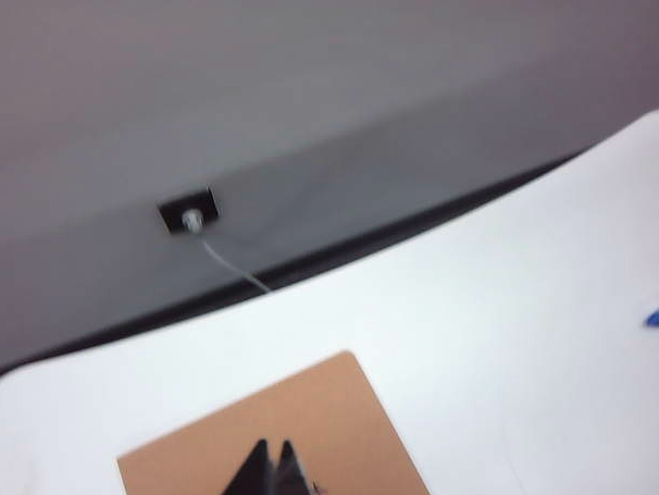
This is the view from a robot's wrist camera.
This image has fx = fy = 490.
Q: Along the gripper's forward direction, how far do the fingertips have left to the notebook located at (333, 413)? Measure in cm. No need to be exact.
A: About 20 cm.
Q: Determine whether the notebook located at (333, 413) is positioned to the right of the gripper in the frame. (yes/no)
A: Yes.
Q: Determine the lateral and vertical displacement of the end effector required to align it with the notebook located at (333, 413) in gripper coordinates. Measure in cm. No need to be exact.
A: Right by 2 cm, then down by 19 cm.
